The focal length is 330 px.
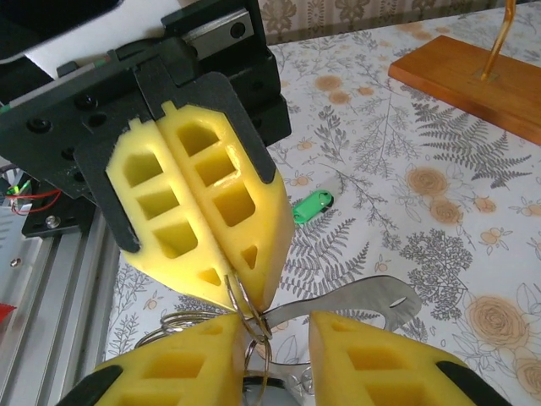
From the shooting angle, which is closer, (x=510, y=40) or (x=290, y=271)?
(x=290, y=271)

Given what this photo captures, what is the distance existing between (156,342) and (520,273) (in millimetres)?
307

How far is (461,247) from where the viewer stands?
293mm

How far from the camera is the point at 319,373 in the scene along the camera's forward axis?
7.7 cm

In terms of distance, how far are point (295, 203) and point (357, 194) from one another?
0.064 meters

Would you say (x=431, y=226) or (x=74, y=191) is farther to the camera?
(x=431, y=226)

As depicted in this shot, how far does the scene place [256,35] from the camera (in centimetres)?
12.7

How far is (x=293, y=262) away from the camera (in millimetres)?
300

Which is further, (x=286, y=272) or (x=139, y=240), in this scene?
(x=286, y=272)

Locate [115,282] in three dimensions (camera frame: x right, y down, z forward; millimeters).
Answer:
(-147, 74, 307)

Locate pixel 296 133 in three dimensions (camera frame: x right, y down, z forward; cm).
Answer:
(2.9, -8.7, 41.3)

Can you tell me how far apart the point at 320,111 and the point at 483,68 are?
21.6 centimetres

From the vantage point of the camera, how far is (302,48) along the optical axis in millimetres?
549

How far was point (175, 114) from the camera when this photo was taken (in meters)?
0.102

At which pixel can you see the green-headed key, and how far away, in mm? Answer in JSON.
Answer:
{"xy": [313, 205], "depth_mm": 330}

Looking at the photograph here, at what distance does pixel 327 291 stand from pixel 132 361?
231 mm

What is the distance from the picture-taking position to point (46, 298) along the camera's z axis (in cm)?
30.2

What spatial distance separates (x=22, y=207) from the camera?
1.208ft
